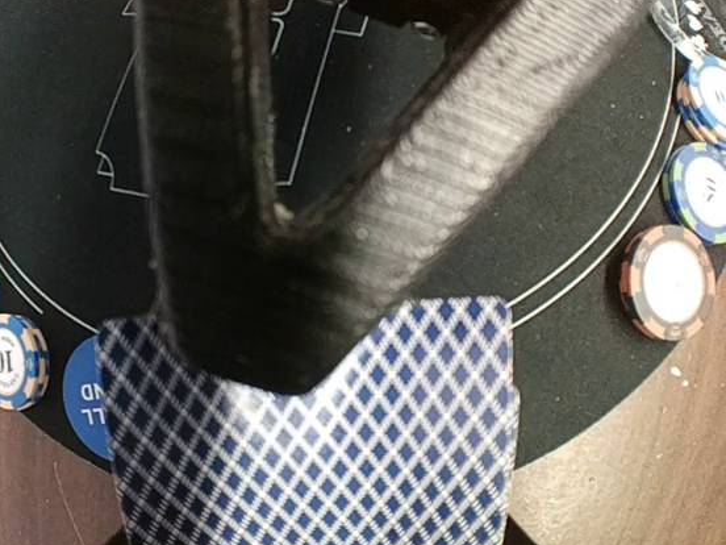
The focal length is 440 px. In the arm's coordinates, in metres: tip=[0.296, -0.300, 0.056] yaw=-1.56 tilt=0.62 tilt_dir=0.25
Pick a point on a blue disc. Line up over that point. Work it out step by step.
Blue disc: at (82, 379)
Going straight down, the gripper lands at: (321, 487)
Error right in the image ≈ -0.099 m
Error up in the image ≈ 0.016 m
Image right, in the arm's axes = (cos(yaw), sin(yaw)) = (cos(-1.56), sin(-1.56)) = (0.011, -1.000)
Image up, in the arm's axes = (-sin(yaw), cos(yaw)) = (1.000, 0.011)
Move = error right × image right + error up × image up = -0.099 × (0.011, -1.000) + 0.016 × (1.000, 0.011) = (0.015, 0.099) m
Target = tip + move = (0.296, -0.300) + (0.015, 0.099) = (0.311, -0.201) m
Length of the move = √(0.015² + 0.099²) = 0.100 m
Lined up to begin with (within 0.02 m)? 0.100 ≥ 0.02, so no
